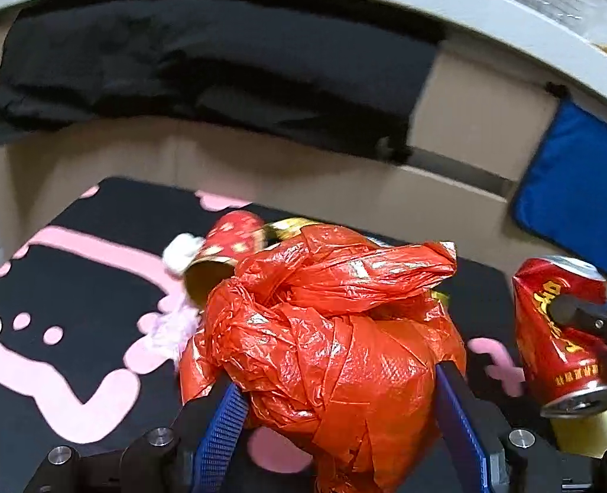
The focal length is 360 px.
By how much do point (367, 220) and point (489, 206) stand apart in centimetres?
16.4

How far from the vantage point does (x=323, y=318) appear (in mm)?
109

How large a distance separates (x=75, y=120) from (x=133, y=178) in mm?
131

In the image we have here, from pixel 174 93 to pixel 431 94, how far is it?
0.303m

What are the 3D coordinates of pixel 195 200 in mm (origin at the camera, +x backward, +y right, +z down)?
(-466, -143, -62)

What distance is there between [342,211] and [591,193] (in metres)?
0.354

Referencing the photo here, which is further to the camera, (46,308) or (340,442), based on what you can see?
(46,308)

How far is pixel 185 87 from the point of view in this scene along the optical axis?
38.8cm

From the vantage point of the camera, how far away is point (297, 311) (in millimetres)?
109

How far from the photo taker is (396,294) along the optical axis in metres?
0.114

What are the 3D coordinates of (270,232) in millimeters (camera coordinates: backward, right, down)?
(-379, -35, -15)

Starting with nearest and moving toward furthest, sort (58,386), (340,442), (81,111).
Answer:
1. (340,442)
2. (58,386)
3. (81,111)

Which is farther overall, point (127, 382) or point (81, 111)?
point (81, 111)

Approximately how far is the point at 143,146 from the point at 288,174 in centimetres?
21.5

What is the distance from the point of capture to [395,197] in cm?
45.1

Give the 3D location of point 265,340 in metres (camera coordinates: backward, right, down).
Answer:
(-0.102, -0.011, 0.027)

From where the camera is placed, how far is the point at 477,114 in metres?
0.378

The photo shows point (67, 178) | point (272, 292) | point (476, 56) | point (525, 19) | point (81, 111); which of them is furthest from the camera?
point (67, 178)

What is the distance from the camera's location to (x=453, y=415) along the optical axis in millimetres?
82

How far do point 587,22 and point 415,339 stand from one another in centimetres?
114.2

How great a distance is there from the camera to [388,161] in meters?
0.433

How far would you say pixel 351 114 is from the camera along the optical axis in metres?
0.373

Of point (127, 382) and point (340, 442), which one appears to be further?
point (127, 382)
